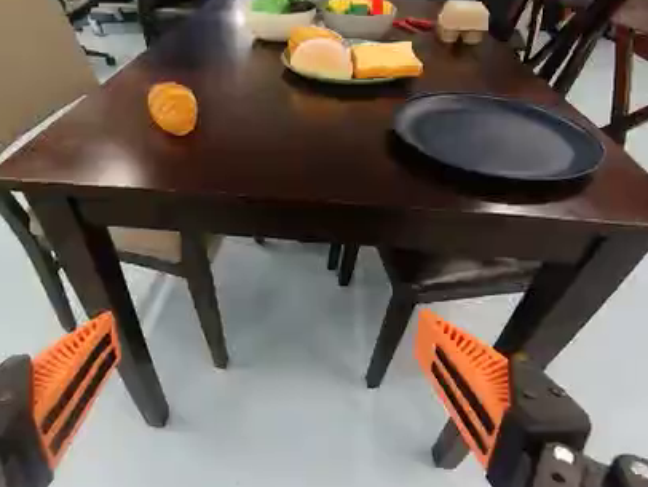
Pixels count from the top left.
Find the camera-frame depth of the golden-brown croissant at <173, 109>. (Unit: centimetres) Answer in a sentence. From the viewpoint of this photo, the golden-brown croissant at <173, 109> is 49.0cm away.
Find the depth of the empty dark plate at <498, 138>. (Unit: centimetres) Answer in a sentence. From the viewpoint of this photo, the empty dark plate at <498, 138> is 54.8cm away.
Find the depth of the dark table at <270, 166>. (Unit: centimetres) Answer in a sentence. From the viewpoint of this photo, the dark table at <270, 166> is 45.4cm away.
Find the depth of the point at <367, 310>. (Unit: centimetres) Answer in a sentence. From the viewpoint of this photo, the point at <367, 310> is 120.1cm away.
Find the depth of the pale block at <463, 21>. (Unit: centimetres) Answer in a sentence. From the viewpoint of this photo, the pale block at <463, 21> is 89.3cm away.
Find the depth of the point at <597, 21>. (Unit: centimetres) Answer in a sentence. From the viewpoint of this photo, the point at <597, 21> is 88.2cm away.
